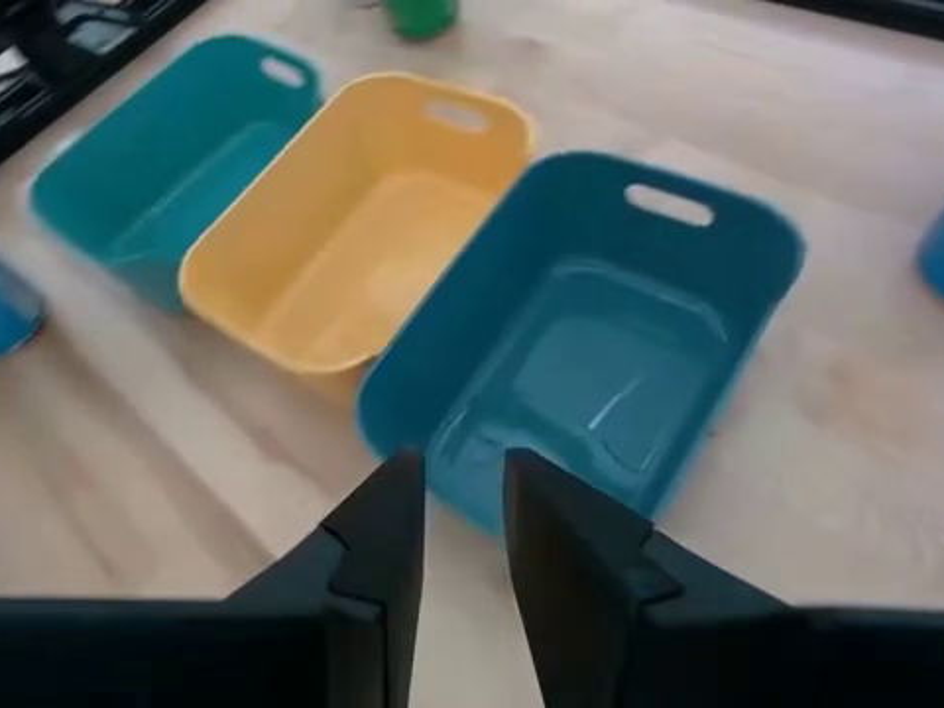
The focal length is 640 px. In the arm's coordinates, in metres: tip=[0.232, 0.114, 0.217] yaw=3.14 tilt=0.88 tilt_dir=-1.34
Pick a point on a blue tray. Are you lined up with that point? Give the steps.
Blue tray: at (567, 353)
Where the gripper would land if lowered straight down: (554, 616)
Error right in the image ≈ 0.023 m
Error up in the image ≈ 0.143 m
Image right, in the arm's axes = (cos(yaw), sin(yaw)) = (cos(3.14), sin(3.14)) = (-1.000, 0.002)
Image up, in the arm's axes = (-sin(yaw), cos(yaw)) = (-0.002, -1.000)
Move = error right × image right + error up × image up = 0.023 × (-1.000, 0.002) + 0.143 × (-0.002, -1.000) = (-0.023, -0.143) m
Goal = tip + move = (0.232, 0.114) + (-0.023, -0.143) = (0.209, -0.029) m
Distance to move = √((-0.023)² + (-0.143)²) = 0.145 m
Lined up (within 0.02 m)? 0.145 ≥ 0.02, so no
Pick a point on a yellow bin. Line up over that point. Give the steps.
Yellow bin: at (313, 266)
Where the gripper would land if lowered straight down: (554, 616)
Error right in the image ≈ -0.142 m
Error up in the image ≈ 0.236 m
Image right, in the arm's axes = (cos(yaw), sin(yaw)) = (cos(3.14), sin(3.14)) = (-1.000, 0.002)
Image up, in the arm's axes = (-sin(yaw), cos(yaw)) = (-0.002, -1.000)
Move = error right × image right + error up × image up = -0.142 × (-1.000, 0.002) + 0.236 × (-0.002, -1.000) = (0.142, -0.236) m
Goal = tip + move = (0.232, 0.114) + (0.142, -0.236) = (0.374, -0.122) m
Distance to move = √(0.142² + (-0.236)²) = 0.275 m
Lined up already (within 0.02 m)? 0.275 ≥ 0.02, so no
